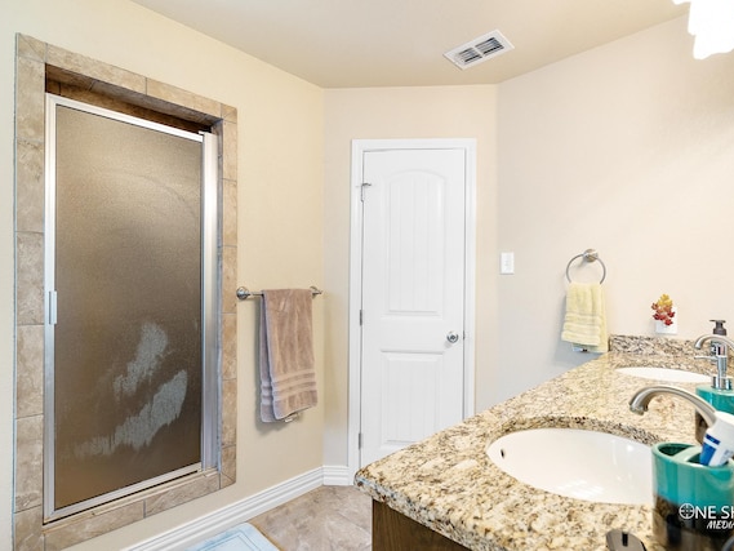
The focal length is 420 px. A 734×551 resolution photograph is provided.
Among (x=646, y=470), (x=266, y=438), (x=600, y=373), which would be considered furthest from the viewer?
(x=266, y=438)

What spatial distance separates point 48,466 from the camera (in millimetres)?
1549

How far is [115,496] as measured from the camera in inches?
67.9

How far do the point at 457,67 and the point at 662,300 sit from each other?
4.88 feet

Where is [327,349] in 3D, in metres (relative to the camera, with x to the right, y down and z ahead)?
(-0.24, 0.45, 2.54)

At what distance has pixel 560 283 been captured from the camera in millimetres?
2104

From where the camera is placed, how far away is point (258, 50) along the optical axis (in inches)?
82.2

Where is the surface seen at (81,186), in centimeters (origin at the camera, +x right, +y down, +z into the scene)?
(-110, -34, 163)

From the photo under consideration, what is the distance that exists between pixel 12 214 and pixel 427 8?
68.8 inches

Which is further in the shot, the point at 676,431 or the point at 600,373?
the point at 600,373

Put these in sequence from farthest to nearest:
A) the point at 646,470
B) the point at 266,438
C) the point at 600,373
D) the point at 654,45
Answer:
the point at 266,438 → the point at 654,45 → the point at 600,373 → the point at 646,470

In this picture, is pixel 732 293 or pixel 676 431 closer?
pixel 676 431

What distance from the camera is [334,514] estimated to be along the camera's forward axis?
7.14 feet

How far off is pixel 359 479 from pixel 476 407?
181 centimetres

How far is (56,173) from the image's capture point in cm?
157

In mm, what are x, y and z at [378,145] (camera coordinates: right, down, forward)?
(69, -768, 2468)

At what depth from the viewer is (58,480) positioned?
158 cm

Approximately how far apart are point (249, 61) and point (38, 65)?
3.05 ft

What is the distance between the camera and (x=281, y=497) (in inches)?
89.6

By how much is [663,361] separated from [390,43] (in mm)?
1838

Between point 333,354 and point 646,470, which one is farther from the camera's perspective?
point 333,354

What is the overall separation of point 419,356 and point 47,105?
2.06 meters

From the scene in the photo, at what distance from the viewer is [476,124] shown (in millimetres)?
2388
